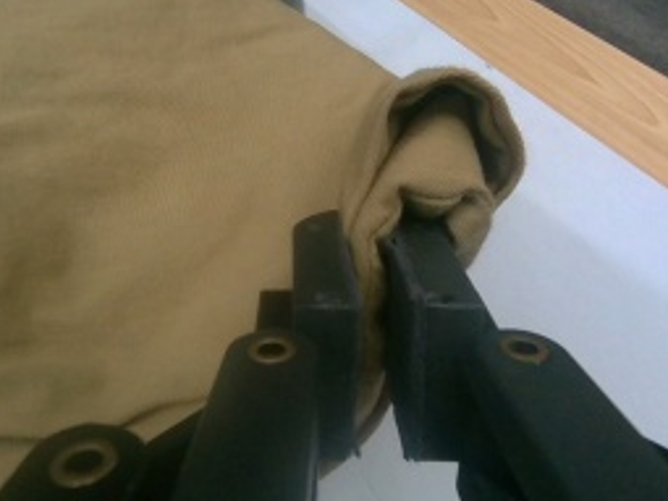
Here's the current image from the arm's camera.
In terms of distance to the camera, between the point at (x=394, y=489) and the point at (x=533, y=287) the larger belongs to the point at (x=533, y=287).
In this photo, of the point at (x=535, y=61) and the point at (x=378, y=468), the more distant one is the point at (x=535, y=61).
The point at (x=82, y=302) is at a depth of 14.2 centimeters.
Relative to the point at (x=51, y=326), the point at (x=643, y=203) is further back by 16.7 centimeters.
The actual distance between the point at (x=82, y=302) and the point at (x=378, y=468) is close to 14.7 centimeters.
